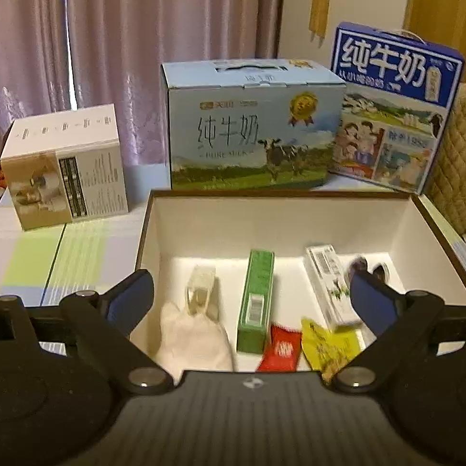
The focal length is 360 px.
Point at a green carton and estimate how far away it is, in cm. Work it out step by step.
Pixel: (258, 300)
Endpoints: (242, 301), (271, 303)
Size in pixels = √((271 - 242)² + (303 - 301)²) = 29 px
Physical size ≈ 3.1 cm
Distance = focal length × physical size / size in pixels = 360 × 3.1 / 29 = 38.5 cm
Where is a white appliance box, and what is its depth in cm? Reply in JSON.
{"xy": [66, 166], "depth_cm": 45.2}
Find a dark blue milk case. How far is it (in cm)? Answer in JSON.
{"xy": [393, 109], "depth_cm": 58.0}
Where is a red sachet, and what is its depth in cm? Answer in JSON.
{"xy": [281, 350], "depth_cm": 35.5}
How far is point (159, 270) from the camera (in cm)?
45.6
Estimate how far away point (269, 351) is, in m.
0.36
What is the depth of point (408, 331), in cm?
7.6
